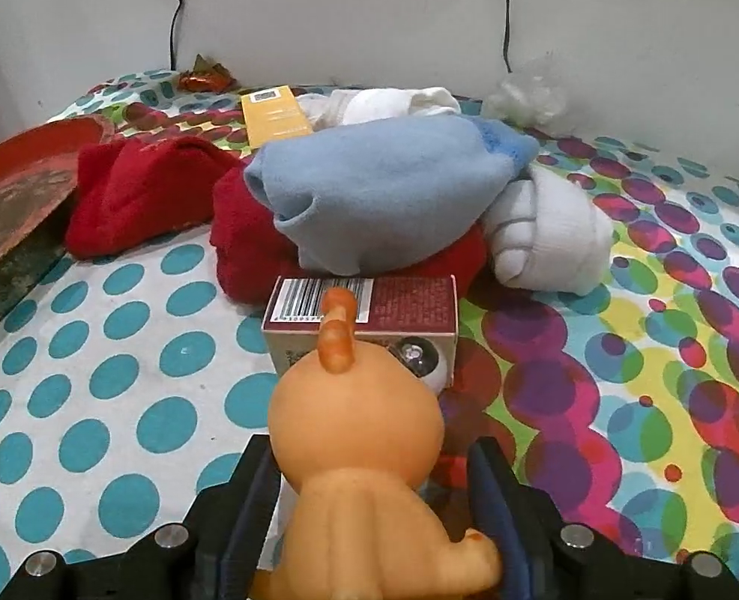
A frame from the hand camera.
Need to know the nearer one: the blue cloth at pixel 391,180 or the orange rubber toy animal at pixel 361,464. orange rubber toy animal
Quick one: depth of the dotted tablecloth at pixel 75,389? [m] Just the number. 0.166
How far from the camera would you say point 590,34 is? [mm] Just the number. 259
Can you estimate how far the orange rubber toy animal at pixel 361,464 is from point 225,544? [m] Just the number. 0.034
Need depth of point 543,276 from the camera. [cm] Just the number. 15.8
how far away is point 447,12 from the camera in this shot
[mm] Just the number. 300
